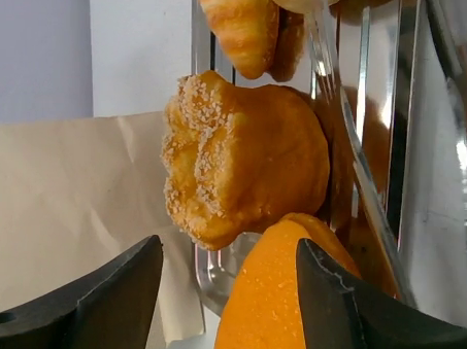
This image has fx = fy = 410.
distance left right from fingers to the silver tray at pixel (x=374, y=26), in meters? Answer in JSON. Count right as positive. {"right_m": 0.080}
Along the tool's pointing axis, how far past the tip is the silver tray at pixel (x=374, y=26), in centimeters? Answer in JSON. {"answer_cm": 14.2}
